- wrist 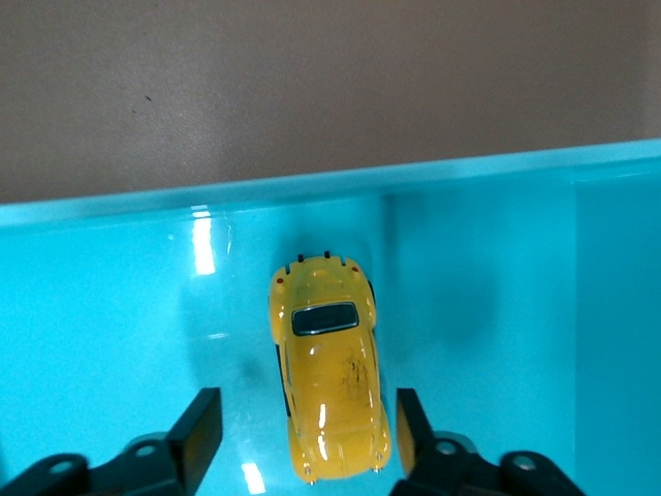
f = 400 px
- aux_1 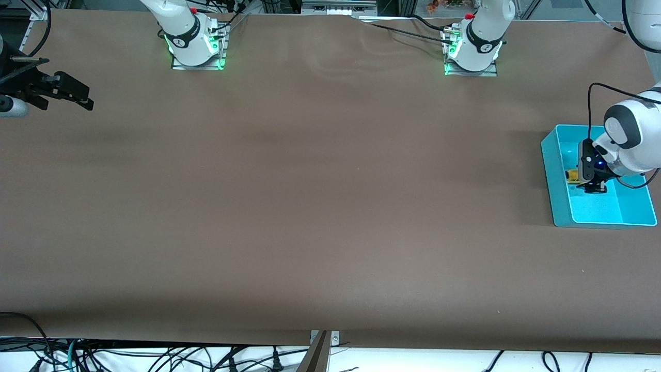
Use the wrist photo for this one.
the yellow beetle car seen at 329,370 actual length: 8.4 centimeters
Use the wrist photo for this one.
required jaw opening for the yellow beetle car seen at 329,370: 3.6 centimeters
